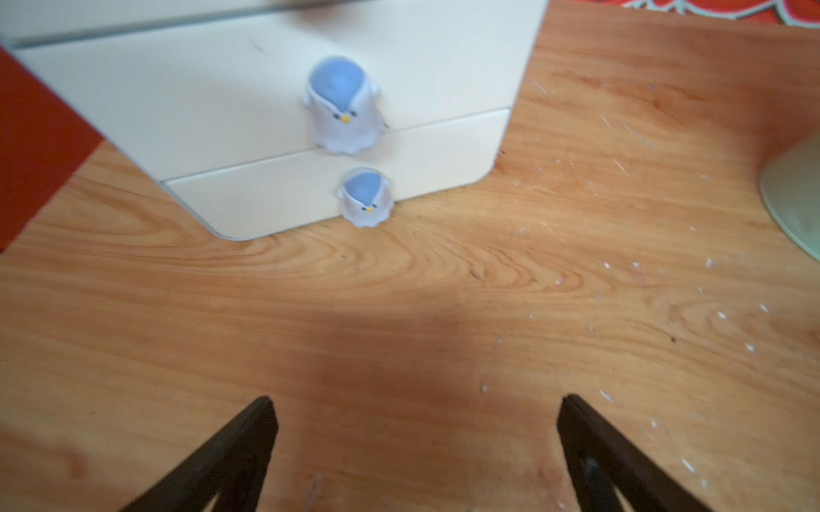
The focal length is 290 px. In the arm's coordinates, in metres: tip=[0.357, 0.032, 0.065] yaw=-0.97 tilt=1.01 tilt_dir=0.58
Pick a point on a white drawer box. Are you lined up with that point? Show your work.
White drawer box: at (399, 66)
Going straight down, the gripper lands at: (413, 416)
Error right in the image: about -0.007 m
Error up in the image: about 0.109 m
Image right, in the arm's axes = (cos(yaw), sin(yaw)) = (cos(-0.97), sin(-0.97)) = (0.565, -0.825)
Image up, in the arm's axes = (-sin(yaw), cos(yaw)) = (0.825, 0.565)
Move = error right * image right + error up * image up = -0.007 * (0.565, -0.825) + 0.109 * (0.825, 0.565) = (0.086, 0.067) m
Goal = tip + move = (0.357, 0.032) + (0.086, 0.067) = (0.443, 0.099) m
Length of the move = sqrt(0.086^2 + 0.067^2) = 0.109 m
Lined up (within 0.02 m)? 0.109 >= 0.02, so no
